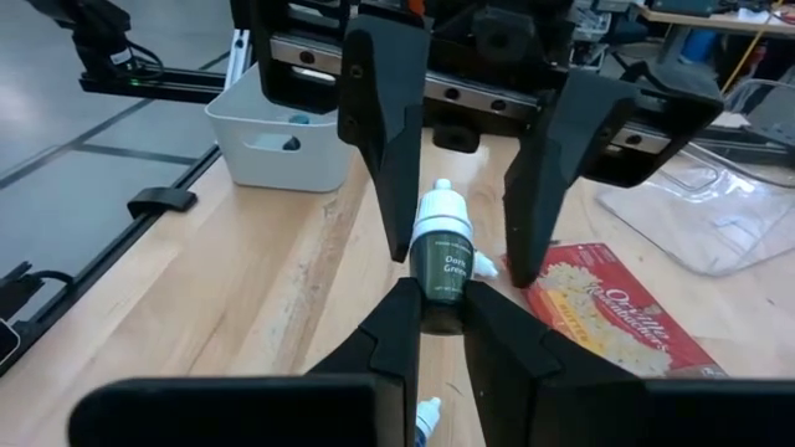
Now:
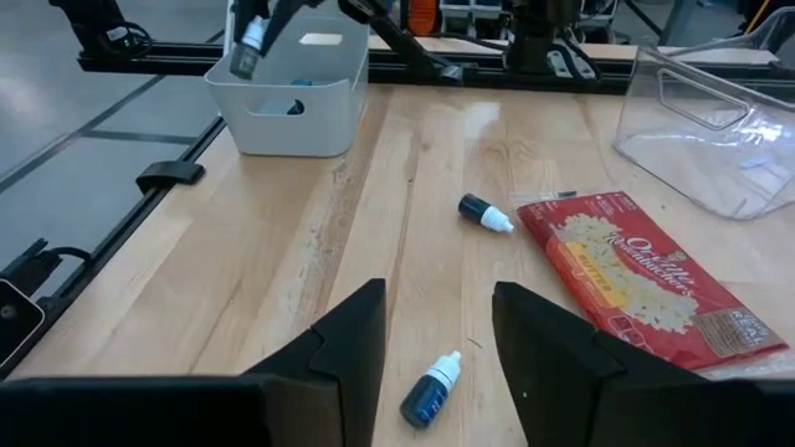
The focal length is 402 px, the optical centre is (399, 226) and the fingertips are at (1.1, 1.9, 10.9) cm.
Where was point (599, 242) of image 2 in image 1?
[579, 292]
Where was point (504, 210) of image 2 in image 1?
[489, 255]
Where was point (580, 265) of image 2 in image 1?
[561, 314]
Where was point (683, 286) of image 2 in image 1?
[658, 340]
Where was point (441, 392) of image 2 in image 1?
[420, 440]
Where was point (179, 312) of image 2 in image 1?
[160, 342]
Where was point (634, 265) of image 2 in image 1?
[612, 316]
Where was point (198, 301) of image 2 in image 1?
[180, 332]
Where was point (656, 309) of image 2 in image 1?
[631, 363]
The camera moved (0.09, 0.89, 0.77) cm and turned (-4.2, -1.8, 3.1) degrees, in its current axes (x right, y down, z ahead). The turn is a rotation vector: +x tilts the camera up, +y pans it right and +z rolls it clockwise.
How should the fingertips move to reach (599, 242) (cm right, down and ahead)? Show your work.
Same point in image 1: (579, 292)
Lens distortion: small
Corrected for the turn = (579, 292) rotated by (4.2, 1.8, -3.1) degrees = (595, 253)
Disparity in y = 253 - 242 = 11 px
Pixels from centre = 253 - 226 = 27 px
Depth = (focal length * move down - pixels from centre * move ahead) / disparity = (402 * 0.89 - 27 * 0.77) / 11 = (357.78 - 20.79) / 11 = 336.99 / 11 = 30.6 cm
Right of the camera ≈ 15.4 cm
Down from the camera ≈ 1.3 cm
Offset = (right, down, depth) - fingertips = (15.4, 1.3, 30.6) - (1.1, 1.9, 10.9) = (14.3, -0.6, 19.7) cm
Is that point where the fingertips would close? no
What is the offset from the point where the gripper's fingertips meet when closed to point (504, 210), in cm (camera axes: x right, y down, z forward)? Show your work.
Same point in image 1: (489, 255)
Lens distortion: small
Corrected for the turn = (489, 255) rotated by (4.2, 1.8, -3.1) degrees = (503, 220)
Disparity in y = 220 - 210 = 10 px
Pixels from centre = 220 - 226 = -6 px
Depth = (focal length * move down - pixels from centre * move ahead) / disparity = (402 * 0.89 - (-6) * 0.77) / 10 = (357.78 - (-4.62)) / 10 = 362.4 / 10 = 36.2 cm
Right of the camera = (x - centre x) * depth / focal length = (504 - 399) * 36.2 / 402 = 9.5 cm
Down from the camera = (y - centre y) * depth / focal length = (210 - 226) * 36.2 / 402 = -1.4 cm
Offset = (right, down, depth) - fingertips = (9.5, -1.4, 36.2) - (1.1, 1.9, 10.9) = (8.4, -3.3, 25.3) cm
Is that point where the fingertips would close? no
